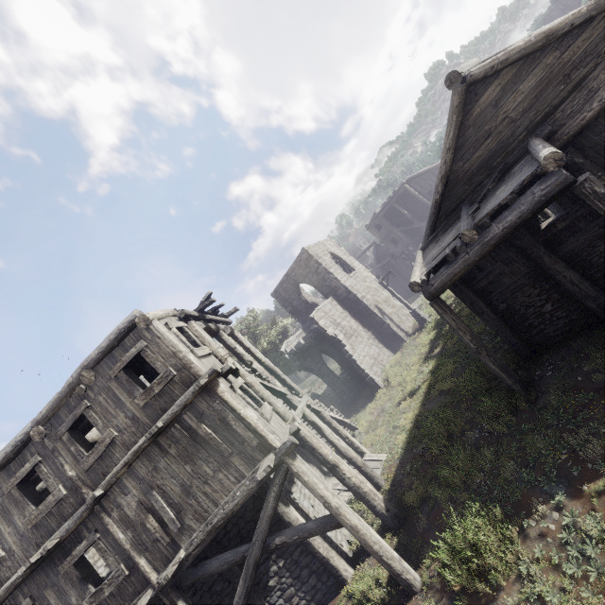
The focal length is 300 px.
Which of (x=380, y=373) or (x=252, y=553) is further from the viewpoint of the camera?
(x=380, y=373)

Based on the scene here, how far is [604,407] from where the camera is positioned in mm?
6922

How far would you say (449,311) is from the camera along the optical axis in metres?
9.60

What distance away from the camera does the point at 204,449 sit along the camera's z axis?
27.1ft

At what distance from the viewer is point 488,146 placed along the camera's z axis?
8938 mm

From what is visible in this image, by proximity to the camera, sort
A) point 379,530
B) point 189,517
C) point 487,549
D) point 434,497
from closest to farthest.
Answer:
point 487,549 < point 189,517 < point 434,497 < point 379,530

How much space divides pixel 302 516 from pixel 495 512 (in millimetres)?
5955

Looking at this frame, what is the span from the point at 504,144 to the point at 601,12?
113 inches

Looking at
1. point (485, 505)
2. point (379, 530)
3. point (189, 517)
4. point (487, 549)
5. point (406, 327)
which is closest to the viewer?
point (487, 549)

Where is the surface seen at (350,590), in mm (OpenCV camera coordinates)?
(1396, 8415, 8844)

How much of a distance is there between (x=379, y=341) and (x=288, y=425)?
16516 mm

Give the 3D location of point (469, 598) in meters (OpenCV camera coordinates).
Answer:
(3.39, 6.02, 6.15)

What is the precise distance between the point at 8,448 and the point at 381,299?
24291 millimetres

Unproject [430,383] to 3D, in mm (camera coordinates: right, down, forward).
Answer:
(6646, 4194, 15695)

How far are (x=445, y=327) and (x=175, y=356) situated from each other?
18.0 meters

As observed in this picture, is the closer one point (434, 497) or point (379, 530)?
point (434, 497)

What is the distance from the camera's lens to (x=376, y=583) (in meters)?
8.22

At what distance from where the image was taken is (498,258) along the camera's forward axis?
32.9 ft

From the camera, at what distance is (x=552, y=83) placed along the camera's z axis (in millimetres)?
7680

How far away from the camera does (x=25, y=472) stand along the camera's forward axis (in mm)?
8594

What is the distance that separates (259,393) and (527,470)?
7.61 m

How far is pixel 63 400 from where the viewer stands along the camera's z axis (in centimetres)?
879

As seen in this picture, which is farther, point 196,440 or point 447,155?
point 447,155
